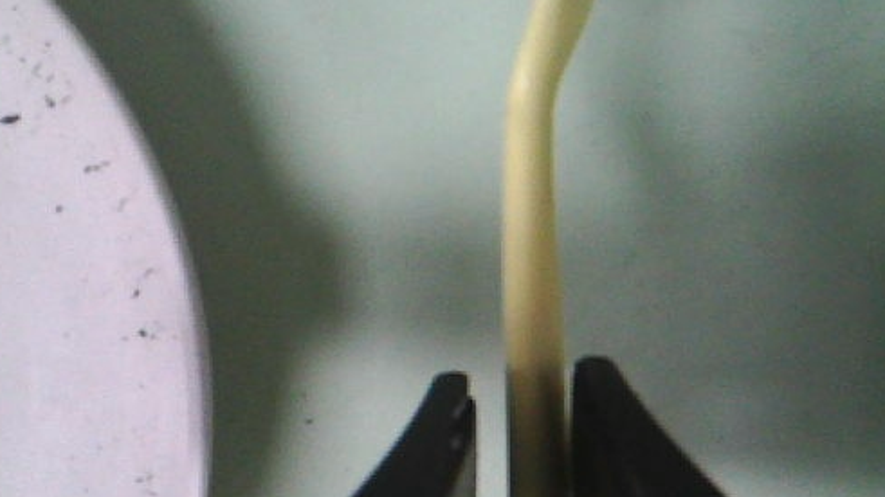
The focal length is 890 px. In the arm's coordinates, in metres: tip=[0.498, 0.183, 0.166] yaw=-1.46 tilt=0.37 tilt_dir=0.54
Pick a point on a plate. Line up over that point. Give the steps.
Plate: at (74, 355)
Going straight down, the gripper lands at: (538, 434)
Error right in the picture ~ -0.087 m
Error up in the picture ~ 0.004 m
Picture right, in the arm's axes = (cos(yaw), sin(yaw)) = (cos(-1.46), sin(-1.46)) = (0.111, -0.994)
Picture up, in the arm's axes = (-sin(yaw), cos(yaw)) = (0.994, 0.111)
Move = error right * picture right + error up * picture up = -0.087 * (0.111, -0.994) + 0.004 * (0.994, 0.111) = (-0.006, 0.087) m
New position = tip + move = (0.498, 0.183) + (-0.006, 0.087) = (0.492, 0.270) m
Distance to move = sqrt((-0.006)**2 + 0.087**2) = 0.087 m
Lined up already (within 0.02 m)? 0.087 >= 0.02, so no
